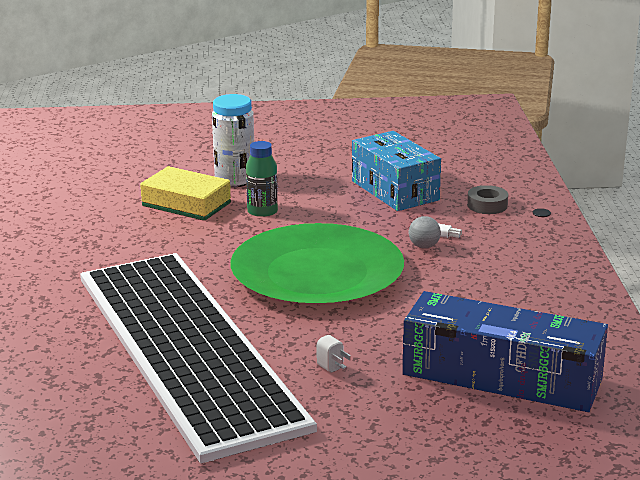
Of the two, the plug at (331,354) and the bottle at (261,180), the one nearest the camera is the plug.
The z-distance from the camera to the ball at (424,232) is 5.8 ft.
The distance between the camera and the box at (505,350) comes out to 4.7 ft.
The depth of the point at (88,139) is 7.0 ft.
Of the point at (44,461) and the point at (50,293), the one sitting further away is the point at (50,293).
The depth of the point at (411,313) is 4.9 ft.
From the look of it, the point at (503,350) is 4.7 ft from the camera.
The point at (554,327) is at a depth of 4.8 ft.
